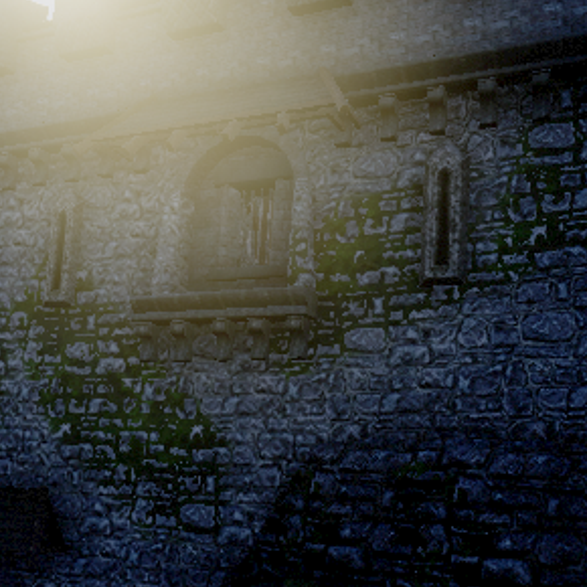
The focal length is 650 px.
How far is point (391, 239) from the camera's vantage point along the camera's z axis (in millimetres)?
12973

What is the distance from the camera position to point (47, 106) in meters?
17.9

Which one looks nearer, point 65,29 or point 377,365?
point 377,365

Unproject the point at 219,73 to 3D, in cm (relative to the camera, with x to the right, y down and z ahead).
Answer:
(-139, -454, 1564)

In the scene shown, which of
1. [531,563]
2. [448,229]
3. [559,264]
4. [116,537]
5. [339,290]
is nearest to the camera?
[531,563]

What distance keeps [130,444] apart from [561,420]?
9.17 m

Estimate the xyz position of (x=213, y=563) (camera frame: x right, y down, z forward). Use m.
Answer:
(-1.60, 5.46, 12.83)

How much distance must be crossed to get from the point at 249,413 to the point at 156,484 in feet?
8.61

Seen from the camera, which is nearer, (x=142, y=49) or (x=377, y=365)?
(x=377, y=365)

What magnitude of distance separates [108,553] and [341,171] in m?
9.45

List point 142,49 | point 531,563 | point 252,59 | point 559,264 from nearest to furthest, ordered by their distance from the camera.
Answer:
point 531,563 → point 559,264 → point 252,59 → point 142,49

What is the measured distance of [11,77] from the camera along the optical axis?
18798mm

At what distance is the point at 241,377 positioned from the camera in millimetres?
13735

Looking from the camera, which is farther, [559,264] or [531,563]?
[559,264]

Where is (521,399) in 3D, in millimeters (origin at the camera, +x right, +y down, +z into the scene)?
(4021, 1851, 10823)

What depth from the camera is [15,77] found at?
737 inches

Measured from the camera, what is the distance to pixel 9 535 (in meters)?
14.6

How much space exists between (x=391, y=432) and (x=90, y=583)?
7.54 meters

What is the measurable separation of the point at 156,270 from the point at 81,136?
4038 mm

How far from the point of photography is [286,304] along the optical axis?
13.2m

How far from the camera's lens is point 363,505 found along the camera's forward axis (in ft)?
36.9

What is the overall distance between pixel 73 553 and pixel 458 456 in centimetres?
898

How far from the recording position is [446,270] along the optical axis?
12.1 meters
